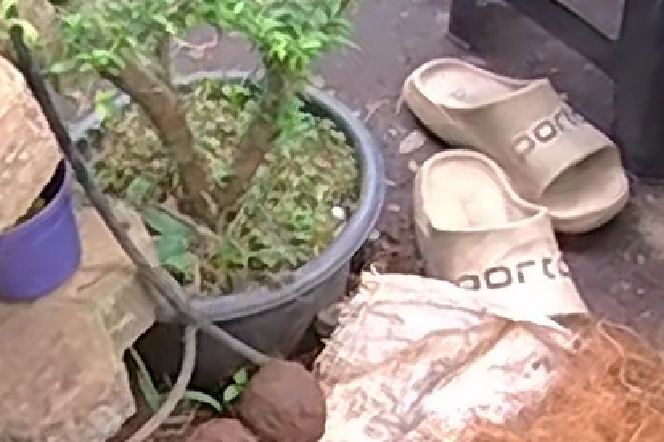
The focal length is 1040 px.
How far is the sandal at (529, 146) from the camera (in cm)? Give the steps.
Edge pixels: (426, 62), (622, 211)
Real span ≈ 24.1 cm
Apparent span = √((622 - 426)² + (211 - 62)²) = 246 px
Distance from the camera = focal length · real span / apparent span = 1040 · 24.1 / 246 = 101.9 cm
